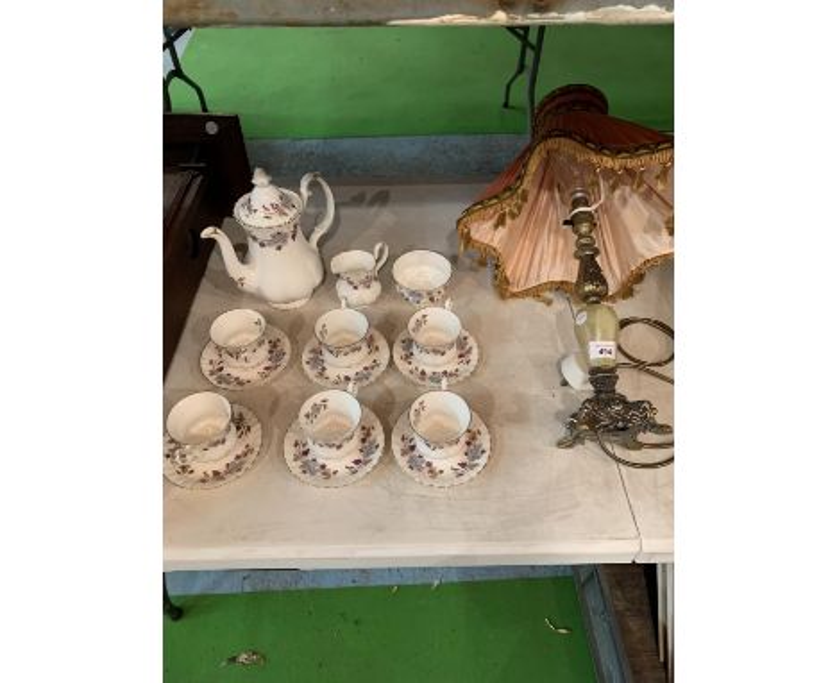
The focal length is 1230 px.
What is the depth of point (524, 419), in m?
1.654
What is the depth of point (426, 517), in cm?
155.0
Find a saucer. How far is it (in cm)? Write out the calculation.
Position in the image: (340, 465)
Opposite edges: (288, 465), (385, 444)
Apparent size = sqrt((385 - 288)^2 + (465 - 444)^2) = 99 px
True size ≈ 12.9 cm
Distance = focal length * true size / apparent size = 1230 * 12.9 / 99 = 160.3 cm
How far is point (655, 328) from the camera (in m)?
1.765
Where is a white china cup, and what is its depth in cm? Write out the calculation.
Position in the image: (201, 428)
Opposite edges: (195, 462), (208, 392)
Apparent size = sqrt((208 - 195)^2 + (462 - 392)^2) = 71 px
True size ≈ 9.5 cm
Distance = focal length * true size / apparent size = 1230 * 9.5 / 71 = 164.6 cm
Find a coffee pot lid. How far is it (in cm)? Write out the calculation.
Position in the image: (267, 204)
Opposite edges: (236, 204), (301, 204)
Apparent size = 301 - 236 = 65 px
True size ≈ 9.0 cm
Distance = focal length * true size / apparent size = 1230 * 9.0 / 65 = 170.3 cm
